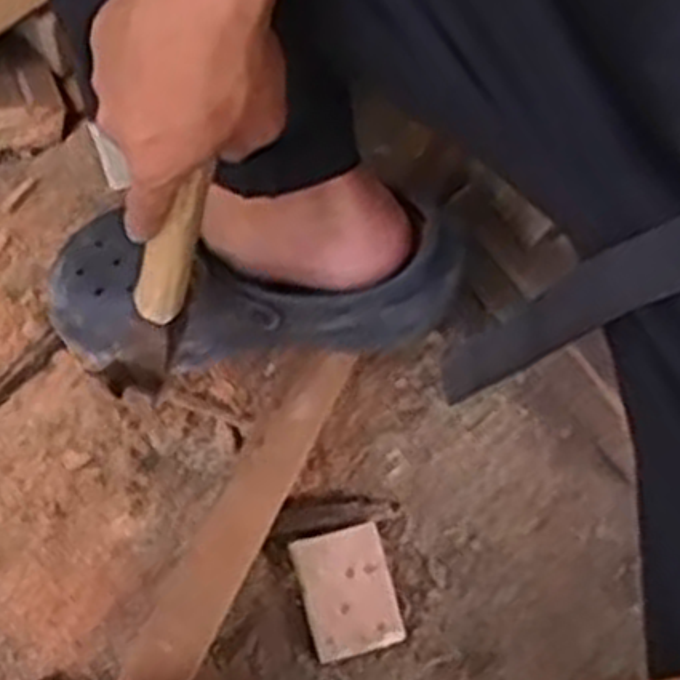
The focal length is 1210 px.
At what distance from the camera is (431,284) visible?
706 mm

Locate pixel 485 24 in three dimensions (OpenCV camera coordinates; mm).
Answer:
(53, -117, 476)

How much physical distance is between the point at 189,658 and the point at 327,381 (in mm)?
191

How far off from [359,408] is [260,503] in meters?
0.146

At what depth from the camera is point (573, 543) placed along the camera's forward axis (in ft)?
2.719

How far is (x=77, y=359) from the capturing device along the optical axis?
0.814m

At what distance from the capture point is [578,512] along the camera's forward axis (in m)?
0.836

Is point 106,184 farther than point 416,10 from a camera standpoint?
Yes

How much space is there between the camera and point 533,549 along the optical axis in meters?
0.824

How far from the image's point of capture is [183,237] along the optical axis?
58.6 cm

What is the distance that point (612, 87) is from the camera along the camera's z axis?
17.64 inches

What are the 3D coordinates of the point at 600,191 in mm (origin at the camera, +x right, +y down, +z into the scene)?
(92, -53, 460)

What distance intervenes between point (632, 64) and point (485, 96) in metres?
0.066

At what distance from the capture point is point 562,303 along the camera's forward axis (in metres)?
0.478

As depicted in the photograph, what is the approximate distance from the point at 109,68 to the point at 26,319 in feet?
1.160

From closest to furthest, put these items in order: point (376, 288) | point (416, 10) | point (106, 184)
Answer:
1. point (416, 10)
2. point (376, 288)
3. point (106, 184)

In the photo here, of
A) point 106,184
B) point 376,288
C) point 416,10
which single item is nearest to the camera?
point 416,10

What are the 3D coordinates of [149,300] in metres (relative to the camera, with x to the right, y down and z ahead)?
(-0.098, -0.021, 0.617)

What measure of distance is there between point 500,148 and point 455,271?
0.209m

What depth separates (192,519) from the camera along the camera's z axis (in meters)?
0.797

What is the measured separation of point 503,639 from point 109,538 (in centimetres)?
26.6
